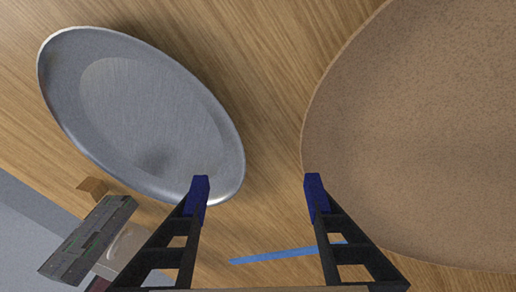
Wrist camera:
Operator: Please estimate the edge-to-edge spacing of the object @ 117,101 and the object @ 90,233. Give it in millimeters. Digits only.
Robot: 66
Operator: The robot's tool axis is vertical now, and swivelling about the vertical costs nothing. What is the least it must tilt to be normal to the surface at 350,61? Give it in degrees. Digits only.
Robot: 25
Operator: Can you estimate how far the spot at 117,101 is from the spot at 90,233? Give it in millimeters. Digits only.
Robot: 206
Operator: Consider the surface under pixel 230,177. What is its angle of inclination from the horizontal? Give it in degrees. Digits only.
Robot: 26
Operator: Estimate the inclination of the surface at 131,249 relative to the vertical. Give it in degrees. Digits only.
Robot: 7
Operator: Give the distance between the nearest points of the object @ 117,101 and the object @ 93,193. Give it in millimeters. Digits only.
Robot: 72
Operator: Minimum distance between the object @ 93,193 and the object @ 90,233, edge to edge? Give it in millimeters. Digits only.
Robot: 11
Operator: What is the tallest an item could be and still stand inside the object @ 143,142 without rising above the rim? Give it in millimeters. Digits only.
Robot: 15
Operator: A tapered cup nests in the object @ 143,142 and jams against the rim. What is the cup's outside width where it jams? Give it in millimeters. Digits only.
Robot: 203
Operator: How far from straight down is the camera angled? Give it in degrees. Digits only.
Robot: 45
